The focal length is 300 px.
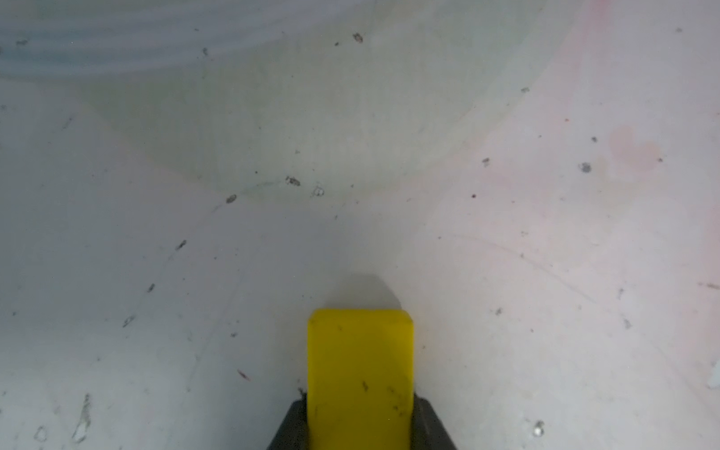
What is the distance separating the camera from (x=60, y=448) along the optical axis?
10.3 centimetres

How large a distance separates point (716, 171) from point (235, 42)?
0.157 meters

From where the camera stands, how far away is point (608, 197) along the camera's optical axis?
0.094m

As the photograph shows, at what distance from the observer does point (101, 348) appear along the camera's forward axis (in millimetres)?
102

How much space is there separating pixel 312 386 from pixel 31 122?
12.5 centimetres

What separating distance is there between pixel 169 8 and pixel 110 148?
0.157 feet

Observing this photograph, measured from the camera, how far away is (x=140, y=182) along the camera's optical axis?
0.101 meters

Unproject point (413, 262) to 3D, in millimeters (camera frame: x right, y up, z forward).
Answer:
(17, -12, 96)

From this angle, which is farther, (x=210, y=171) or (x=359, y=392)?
(x=210, y=171)

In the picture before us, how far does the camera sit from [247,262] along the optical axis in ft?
0.325

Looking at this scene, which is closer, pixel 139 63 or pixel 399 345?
pixel 399 345

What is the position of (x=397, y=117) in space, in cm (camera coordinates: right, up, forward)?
(1.2, 3.2, 9.7)

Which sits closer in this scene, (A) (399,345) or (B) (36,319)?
(A) (399,345)

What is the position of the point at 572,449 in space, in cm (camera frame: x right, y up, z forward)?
(6.8, -6.7, 9.4)

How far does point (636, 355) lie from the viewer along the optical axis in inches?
3.69

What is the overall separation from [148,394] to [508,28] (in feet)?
0.533

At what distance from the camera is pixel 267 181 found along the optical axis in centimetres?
9.9

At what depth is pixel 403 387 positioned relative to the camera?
80 millimetres

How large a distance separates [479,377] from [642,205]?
0.235ft

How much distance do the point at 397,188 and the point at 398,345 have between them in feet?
0.145

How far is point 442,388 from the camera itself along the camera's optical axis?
9.5 cm
